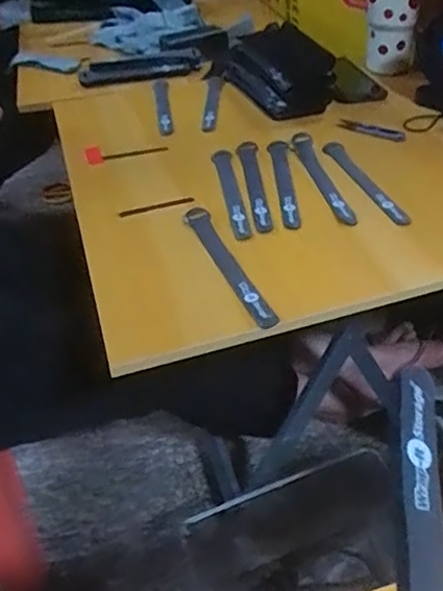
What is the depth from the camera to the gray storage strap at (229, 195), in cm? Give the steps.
Edge pixels: (219, 150), (244, 240)
Actual span parallel to the image plane ≈ 10.9 cm
Span in pixels = sqrt((244 - 219)^2 + (240 - 150)^2) = 93 px
Focal length ≈ 630 px
Depth = focal length * actual span / span in pixels = 630 * 10.9 / 93 = 73.8 cm
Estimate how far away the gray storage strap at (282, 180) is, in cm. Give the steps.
Edge pixels: (276, 141), (294, 230)
Actual span parallel to the image plane ≈ 11.1 cm
Span in pixels = sqrt((294 - 276)^2 + (230 - 141)^2) = 91 px
Depth = focal length * actual span / span in pixels = 630 * 11.1 / 91 = 76.8 cm
